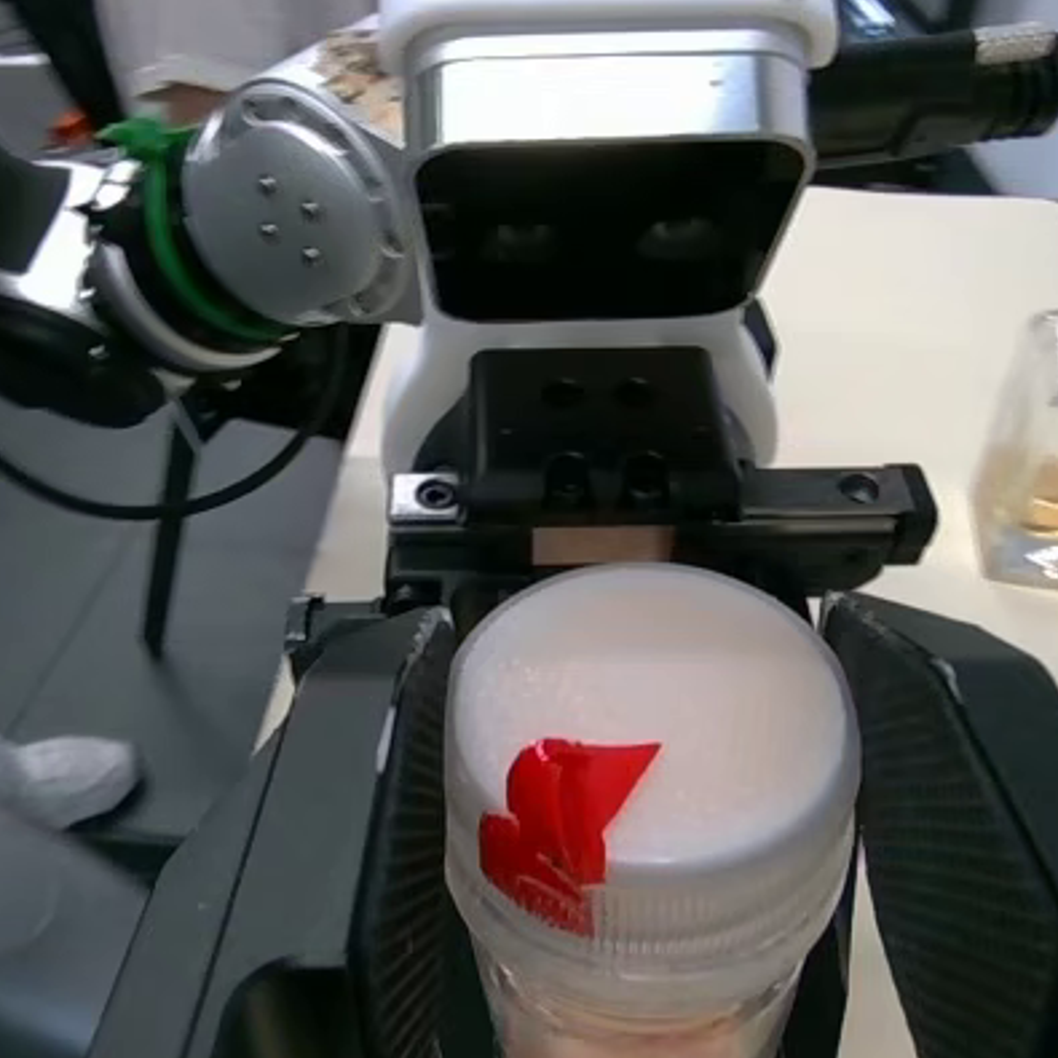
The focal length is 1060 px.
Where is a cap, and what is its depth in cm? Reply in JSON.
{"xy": [652, 721], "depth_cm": 8.9}
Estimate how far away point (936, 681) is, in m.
0.076
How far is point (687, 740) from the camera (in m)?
0.087
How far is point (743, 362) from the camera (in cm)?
14.0
